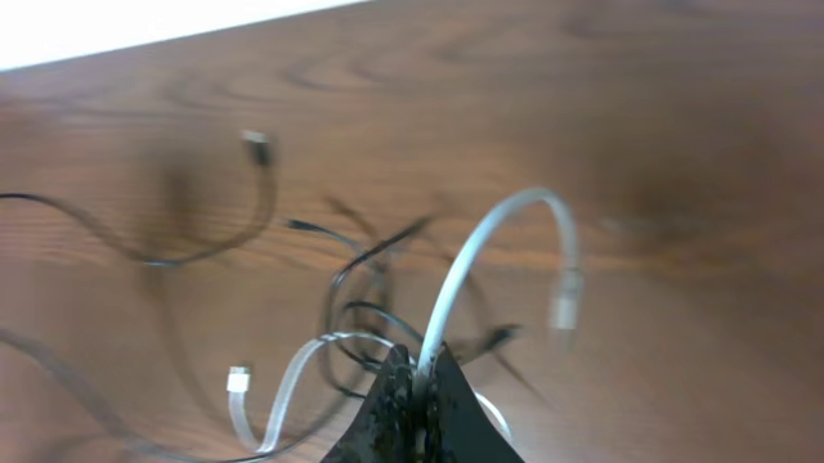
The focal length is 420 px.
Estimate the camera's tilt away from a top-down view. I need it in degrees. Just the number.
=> 24
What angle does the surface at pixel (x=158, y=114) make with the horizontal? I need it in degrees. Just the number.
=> 0
